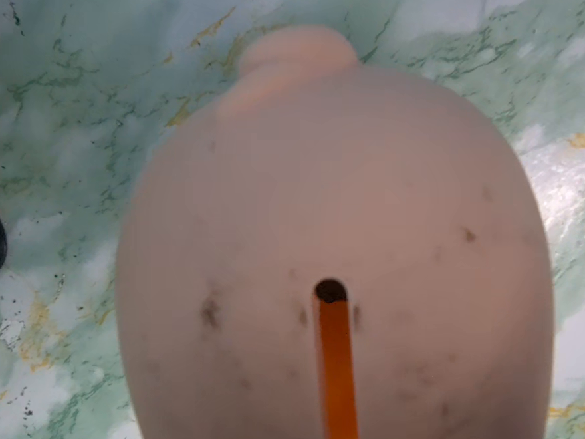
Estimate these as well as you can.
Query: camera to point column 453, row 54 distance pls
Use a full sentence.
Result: From the viewpoint of this photo, point column 453, row 54 is 14.6cm away.
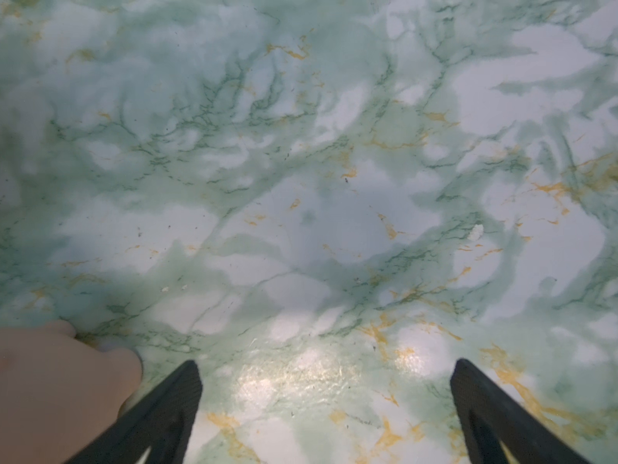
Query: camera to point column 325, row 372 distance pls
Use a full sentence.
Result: From the viewpoint of this photo, point column 325, row 372 is 16.0cm away.
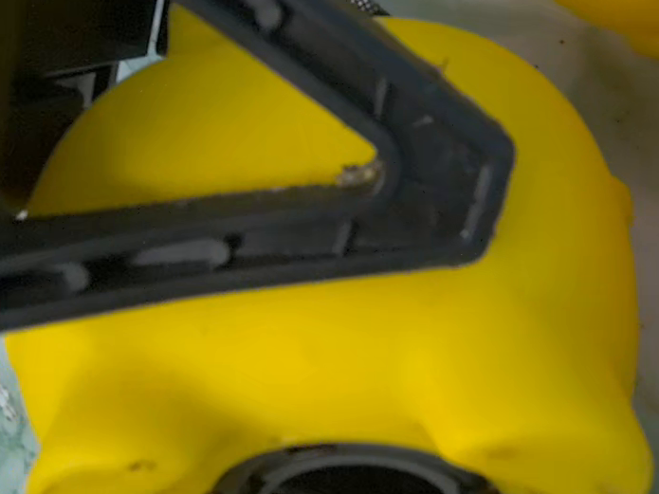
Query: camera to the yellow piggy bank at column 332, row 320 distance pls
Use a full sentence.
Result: From the viewpoint of this photo, the yellow piggy bank at column 332, row 320 is 8.0cm away.
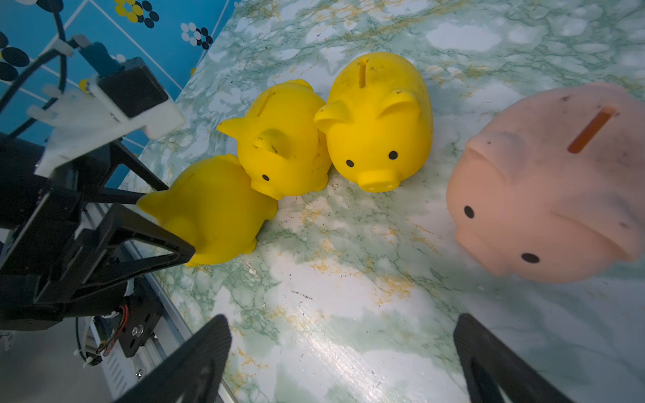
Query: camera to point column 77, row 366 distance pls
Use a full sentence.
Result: From the viewpoint of this photo, point column 77, row 366 is 37.4cm away.
